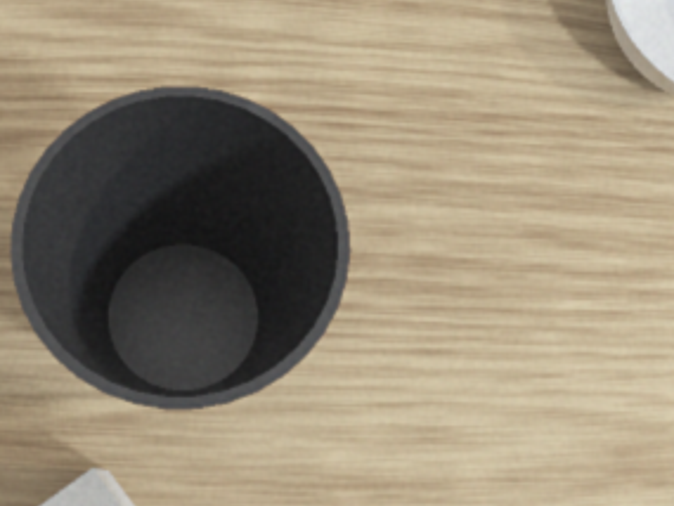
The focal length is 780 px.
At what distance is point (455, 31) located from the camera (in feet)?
1.078

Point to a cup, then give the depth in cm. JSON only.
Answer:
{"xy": [180, 247], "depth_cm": 27.5}

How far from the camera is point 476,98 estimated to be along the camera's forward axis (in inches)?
12.61

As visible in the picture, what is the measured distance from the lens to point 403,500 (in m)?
0.267

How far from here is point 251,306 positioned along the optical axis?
0.896 ft

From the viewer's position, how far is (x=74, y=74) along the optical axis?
29.2 cm

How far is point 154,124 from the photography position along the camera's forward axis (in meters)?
0.205

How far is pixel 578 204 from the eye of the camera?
1.031 ft
